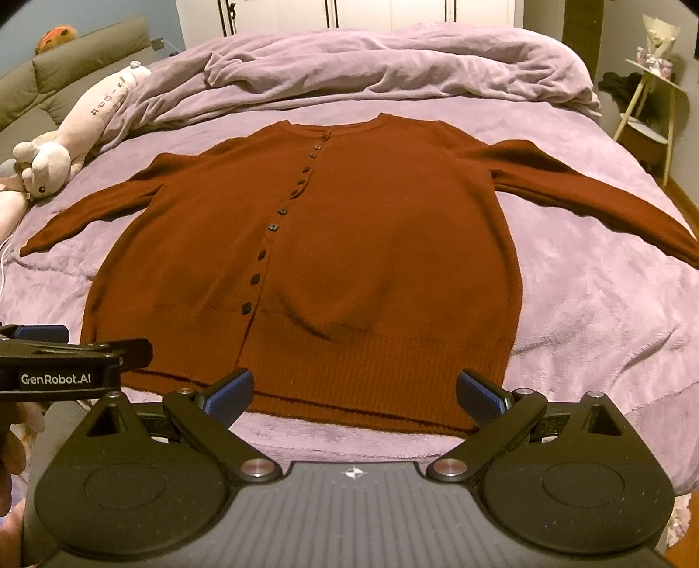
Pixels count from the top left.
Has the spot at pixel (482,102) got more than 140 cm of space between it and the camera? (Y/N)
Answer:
N
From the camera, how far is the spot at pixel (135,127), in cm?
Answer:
69.3 cm
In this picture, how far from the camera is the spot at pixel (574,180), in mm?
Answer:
351 mm
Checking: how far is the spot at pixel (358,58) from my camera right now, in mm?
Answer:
609 mm
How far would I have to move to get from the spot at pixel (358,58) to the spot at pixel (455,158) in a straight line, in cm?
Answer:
43.6 cm
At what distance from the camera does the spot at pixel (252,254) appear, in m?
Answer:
0.296 m
